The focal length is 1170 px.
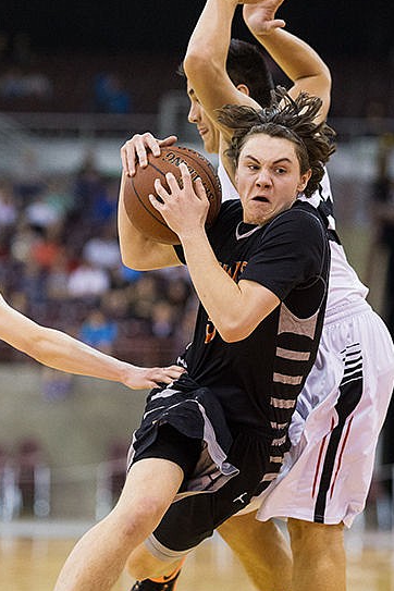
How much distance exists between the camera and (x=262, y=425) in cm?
397

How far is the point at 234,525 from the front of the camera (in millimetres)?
4608

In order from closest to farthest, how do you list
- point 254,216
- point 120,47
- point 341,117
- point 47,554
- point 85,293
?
point 254,216 < point 47,554 < point 85,293 < point 341,117 < point 120,47

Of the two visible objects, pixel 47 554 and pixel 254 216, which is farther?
pixel 47 554

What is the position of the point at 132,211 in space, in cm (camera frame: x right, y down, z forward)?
(-23, -29, 408)

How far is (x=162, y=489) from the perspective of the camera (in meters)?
3.70

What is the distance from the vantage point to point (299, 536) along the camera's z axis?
14.2 ft

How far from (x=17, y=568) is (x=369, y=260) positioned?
665cm

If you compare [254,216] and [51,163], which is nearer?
[254,216]

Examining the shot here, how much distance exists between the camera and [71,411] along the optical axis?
49.3ft

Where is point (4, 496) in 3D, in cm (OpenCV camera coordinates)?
(-233, 245, 1427)

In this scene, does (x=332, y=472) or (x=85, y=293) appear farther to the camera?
(x=85, y=293)

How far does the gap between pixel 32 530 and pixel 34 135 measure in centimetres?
698

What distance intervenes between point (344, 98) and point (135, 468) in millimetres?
16183

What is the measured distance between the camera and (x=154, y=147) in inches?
159

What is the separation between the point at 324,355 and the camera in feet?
14.5

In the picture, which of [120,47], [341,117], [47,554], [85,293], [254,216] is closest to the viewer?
[254,216]

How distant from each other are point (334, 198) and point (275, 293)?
11.4m

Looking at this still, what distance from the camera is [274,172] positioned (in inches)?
155

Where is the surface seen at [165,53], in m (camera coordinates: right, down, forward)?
(-0.57, -4.45, 21.46)

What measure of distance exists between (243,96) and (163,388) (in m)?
1.15

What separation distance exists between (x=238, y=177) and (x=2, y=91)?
54.9ft

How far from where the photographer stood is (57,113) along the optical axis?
65.0 ft
